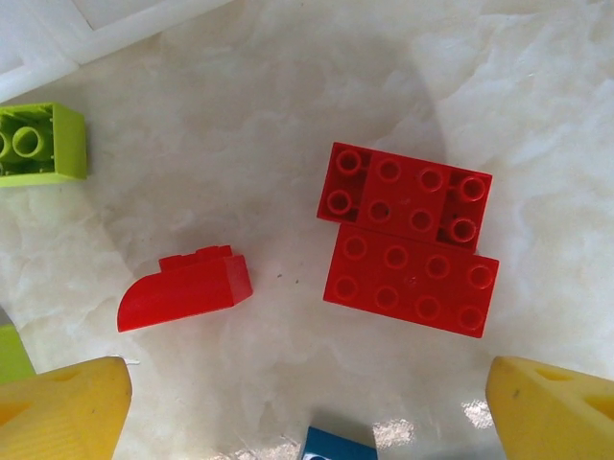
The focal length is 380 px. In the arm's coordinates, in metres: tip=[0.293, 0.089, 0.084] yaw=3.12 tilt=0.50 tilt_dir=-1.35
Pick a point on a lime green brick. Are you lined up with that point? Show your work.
Lime green brick: at (41, 134)
Where the gripper would land: (330, 318)
Error right in the image ≈ -0.124 m
Error up in the image ≈ 0.081 m
Image right, in the arm's axes = (cos(yaw), sin(yaw)) = (cos(3.12), sin(3.12)) = (-1.000, 0.022)
Image up, in the arm's axes = (-sin(yaw), cos(yaw)) = (-0.022, -1.000)
Move = error right * image right + error up * image up = -0.124 * (-1.000, 0.022) + 0.081 * (-0.022, -1.000) = (0.122, -0.084) m
Target = tip + move = (0.293, 0.089) + (0.122, -0.084) = (0.415, 0.005) m
Distance to move = sqrt(0.122^2 + (-0.084)^2) = 0.148 m
Lined up (within 0.02 m)? 0.148 >= 0.02, so no
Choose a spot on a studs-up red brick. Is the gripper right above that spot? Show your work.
Studs-up red brick: at (207, 280)
Where the gripper would land: (330, 318)
Error right in the image ≈ -0.044 m
Error up in the image ≈ 0.019 m
Image right, in the arm's axes = (cos(yaw), sin(yaw)) = (cos(3.12), sin(3.12)) = (-1.000, 0.022)
Image up, in the arm's axes = (-sin(yaw), cos(yaw)) = (-0.022, -1.000)
Move = error right * image right + error up * image up = -0.044 * (-1.000, 0.022) + 0.019 * (-0.022, -1.000) = (0.044, -0.020) m
Target = tip + move = (0.293, 0.089) + (0.044, -0.020) = (0.337, 0.069) m
Distance to move = sqrt(0.044^2 + (-0.020)^2) = 0.048 m
Lined up (within 0.02 m)? 0.048 >= 0.02, so no
